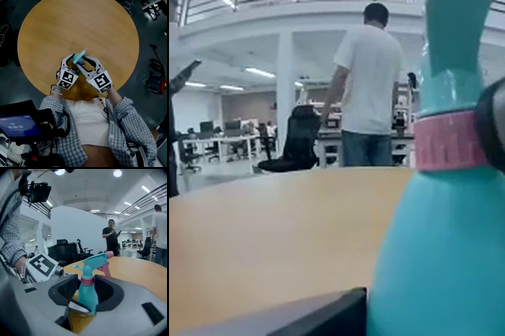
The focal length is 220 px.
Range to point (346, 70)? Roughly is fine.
1311 mm.
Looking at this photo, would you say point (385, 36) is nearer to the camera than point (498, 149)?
No.
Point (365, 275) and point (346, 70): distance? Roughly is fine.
1295 mm.
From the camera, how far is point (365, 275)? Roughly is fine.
197 mm.
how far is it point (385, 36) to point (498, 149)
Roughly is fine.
1480 mm.
